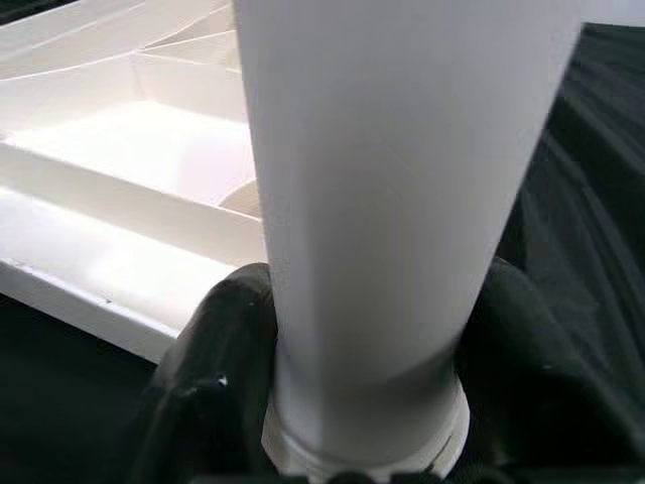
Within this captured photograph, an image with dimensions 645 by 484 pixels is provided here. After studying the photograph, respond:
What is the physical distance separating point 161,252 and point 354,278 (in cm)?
16.0

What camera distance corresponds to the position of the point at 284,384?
0.07m

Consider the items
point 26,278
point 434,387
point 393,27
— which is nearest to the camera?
point 393,27

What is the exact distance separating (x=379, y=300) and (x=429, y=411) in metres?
0.03

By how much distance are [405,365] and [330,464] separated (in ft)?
0.09

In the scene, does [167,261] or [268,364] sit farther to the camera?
[167,261]

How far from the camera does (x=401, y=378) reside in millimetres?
64

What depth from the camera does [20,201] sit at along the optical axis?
0.709 ft

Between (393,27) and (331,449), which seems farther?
(331,449)

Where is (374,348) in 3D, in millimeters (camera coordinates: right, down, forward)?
(8, 16, 60)

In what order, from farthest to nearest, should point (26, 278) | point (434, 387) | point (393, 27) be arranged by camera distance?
point (26, 278)
point (434, 387)
point (393, 27)

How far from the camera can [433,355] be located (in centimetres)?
6.4

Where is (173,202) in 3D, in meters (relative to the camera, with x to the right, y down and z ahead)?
(-0.069, -0.016, 0.187)

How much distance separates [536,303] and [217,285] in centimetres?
5.2

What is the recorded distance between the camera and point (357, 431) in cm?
7.2

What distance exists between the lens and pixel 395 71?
51 millimetres

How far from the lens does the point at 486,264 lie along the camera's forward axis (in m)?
0.06

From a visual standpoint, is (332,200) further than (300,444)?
No

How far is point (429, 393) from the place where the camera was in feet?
0.23

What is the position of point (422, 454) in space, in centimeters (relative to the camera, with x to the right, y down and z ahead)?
(1.9, 4.1, 7.6)

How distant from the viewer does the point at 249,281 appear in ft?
0.23

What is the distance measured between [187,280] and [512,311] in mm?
148
